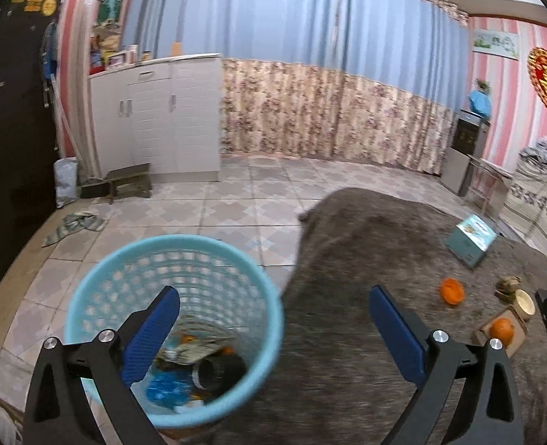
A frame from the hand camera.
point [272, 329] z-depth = 20.8 cm
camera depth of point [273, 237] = 117.9 cm
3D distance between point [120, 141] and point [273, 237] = 129.8 cm
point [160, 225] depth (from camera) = 117.2 cm
